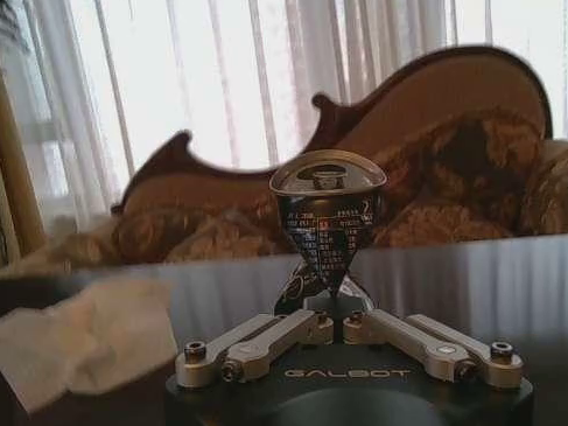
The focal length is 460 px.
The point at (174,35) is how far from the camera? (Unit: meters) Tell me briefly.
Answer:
Depth: 2.27 m.
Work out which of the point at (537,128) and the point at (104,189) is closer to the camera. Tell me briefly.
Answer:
The nearer one is the point at (537,128).
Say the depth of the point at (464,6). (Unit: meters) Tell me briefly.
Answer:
2.05 m from the camera.
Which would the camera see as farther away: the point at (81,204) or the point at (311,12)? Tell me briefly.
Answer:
The point at (81,204) sits farther back.
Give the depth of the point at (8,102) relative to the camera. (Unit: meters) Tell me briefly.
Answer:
The depth is 2.42 m.
